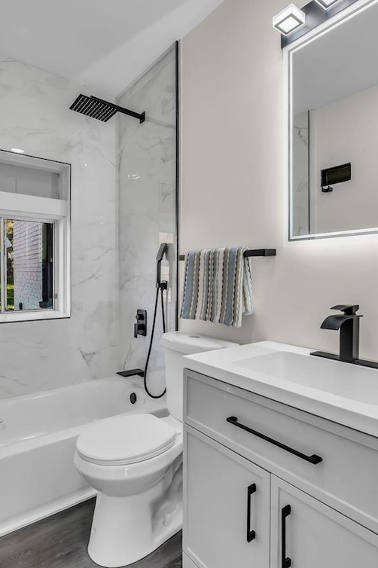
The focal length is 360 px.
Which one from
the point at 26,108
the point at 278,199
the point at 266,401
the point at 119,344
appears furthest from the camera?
the point at 119,344

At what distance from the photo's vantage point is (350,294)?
4.49ft

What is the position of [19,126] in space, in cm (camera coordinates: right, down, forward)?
(-117, -109, 244)

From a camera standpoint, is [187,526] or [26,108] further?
[26,108]

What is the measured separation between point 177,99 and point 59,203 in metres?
1.14

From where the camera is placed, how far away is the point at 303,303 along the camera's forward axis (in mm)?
1532

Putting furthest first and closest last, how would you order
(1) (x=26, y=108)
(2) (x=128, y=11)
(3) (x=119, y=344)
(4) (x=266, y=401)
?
(3) (x=119, y=344)
(1) (x=26, y=108)
(2) (x=128, y=11)
(4) (x=266, y=401)

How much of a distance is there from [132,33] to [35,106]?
85cm

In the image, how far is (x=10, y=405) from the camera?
2.32 meters

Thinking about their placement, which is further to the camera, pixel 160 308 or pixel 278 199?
pixel 160 308

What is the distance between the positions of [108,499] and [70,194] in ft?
6.63

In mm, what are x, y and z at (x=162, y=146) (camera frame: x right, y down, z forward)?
(-179, -916, 2379)

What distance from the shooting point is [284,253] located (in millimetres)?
1605

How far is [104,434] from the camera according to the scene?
166cm

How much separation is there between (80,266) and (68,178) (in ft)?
2.20

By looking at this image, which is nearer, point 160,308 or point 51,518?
point 51,518

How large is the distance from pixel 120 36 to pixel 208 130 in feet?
2.92

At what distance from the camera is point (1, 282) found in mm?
2555

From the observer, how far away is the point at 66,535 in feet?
5.51

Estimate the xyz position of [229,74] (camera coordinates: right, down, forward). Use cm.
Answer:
(21, -108, 185)

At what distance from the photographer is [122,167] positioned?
112 inches

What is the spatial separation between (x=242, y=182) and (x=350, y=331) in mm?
906

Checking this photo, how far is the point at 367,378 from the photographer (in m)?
1.18
